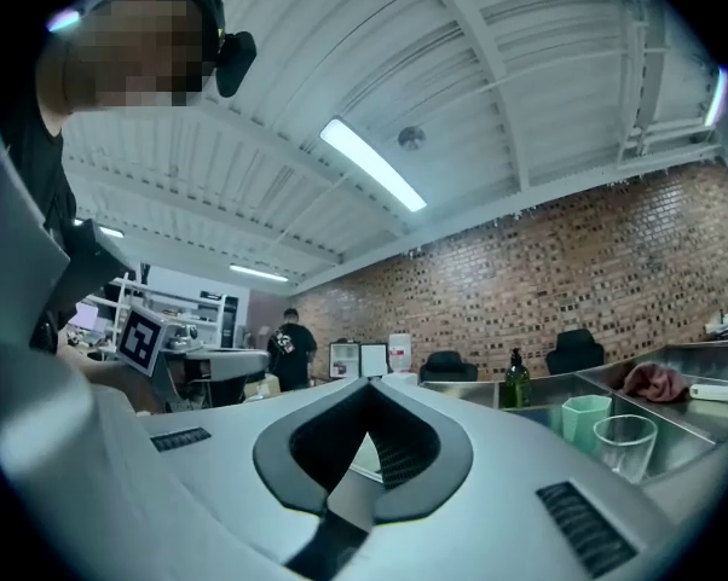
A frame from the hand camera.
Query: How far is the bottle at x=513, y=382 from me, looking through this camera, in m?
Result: Estimated at 0.374 m.
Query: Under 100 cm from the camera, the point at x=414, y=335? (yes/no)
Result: No.
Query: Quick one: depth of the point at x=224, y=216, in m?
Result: The depth is 2.769 m.
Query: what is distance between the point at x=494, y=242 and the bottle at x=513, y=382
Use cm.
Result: Roughly 237.6 cm.
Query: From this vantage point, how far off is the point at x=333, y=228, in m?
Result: It's roughly 3.514 m from the lens.
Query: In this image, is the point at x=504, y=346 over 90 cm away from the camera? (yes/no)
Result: Yes.
